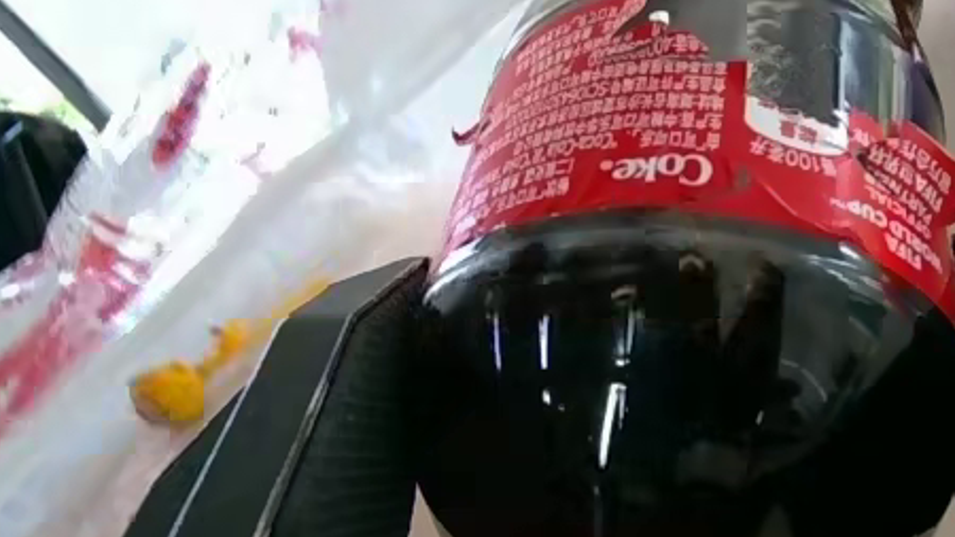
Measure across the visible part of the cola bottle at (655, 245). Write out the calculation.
Physical size ≈ 4.9 cm
Edge pixels: (446, 245), (949, 245)
Apparent size = 949 - 446 = 503 px
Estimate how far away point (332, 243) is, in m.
0.35
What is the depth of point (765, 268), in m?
0.07
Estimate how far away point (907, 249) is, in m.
0.08
